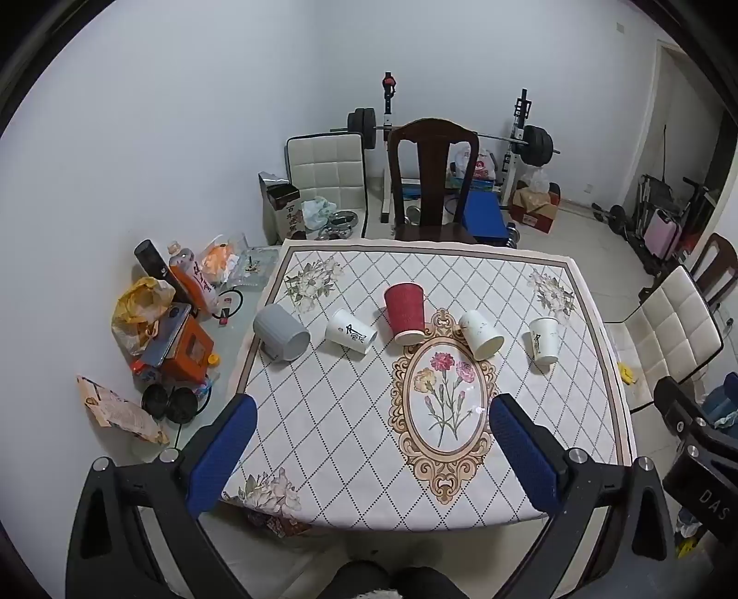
False or true: from the camera, it is false that the red cup at x=403, y=298 is right of the white printed cup at x=544, y=329?

true

If a sheet slid horizontally across the camera's lens and covered the grey cup at x=285, y=337 before the white printed cup at x=544, y=329, which side did it come in from, right or left?

left

